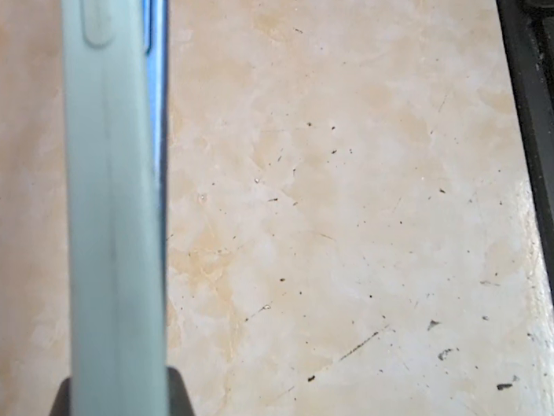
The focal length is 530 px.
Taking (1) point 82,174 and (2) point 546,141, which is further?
(2) point 546,141

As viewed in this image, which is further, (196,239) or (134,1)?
(196,239)

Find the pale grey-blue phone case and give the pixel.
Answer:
[108,145]

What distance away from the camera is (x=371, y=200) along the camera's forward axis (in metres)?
0.373

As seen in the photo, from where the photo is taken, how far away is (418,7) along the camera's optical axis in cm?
42.4

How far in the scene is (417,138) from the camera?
1.262 ft

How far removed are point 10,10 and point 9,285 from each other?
0.280 metres

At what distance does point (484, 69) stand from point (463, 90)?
0.020 m

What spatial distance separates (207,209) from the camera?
37.8 centimetres

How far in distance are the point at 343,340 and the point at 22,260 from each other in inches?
8.84

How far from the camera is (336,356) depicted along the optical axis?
0.340 m

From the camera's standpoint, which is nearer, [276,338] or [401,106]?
[276,338]

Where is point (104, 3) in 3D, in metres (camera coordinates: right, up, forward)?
(-0.020, 0.022, 0.057)

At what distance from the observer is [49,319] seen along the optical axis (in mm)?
357

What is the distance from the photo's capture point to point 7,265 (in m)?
0.374

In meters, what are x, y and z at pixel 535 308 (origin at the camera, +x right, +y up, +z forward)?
(0.125, -0.044, 0.344)

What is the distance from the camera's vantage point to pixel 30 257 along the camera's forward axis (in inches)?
14.74

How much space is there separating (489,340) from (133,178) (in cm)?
31.2
